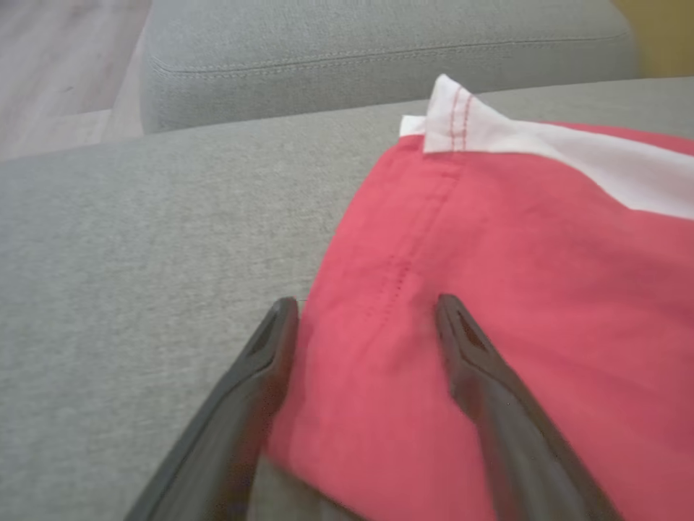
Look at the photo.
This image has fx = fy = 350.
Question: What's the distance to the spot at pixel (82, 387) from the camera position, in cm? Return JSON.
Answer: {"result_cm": 10.0}

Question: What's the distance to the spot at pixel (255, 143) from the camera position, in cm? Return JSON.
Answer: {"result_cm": 18.1}

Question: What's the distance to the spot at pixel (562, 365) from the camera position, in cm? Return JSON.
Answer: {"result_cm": 8.8}

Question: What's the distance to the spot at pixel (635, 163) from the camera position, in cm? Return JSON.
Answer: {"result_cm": 11.7}

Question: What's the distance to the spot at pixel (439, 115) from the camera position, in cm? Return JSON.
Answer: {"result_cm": 14.5}

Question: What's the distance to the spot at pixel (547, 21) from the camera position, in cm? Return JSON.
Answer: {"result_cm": 34.9}

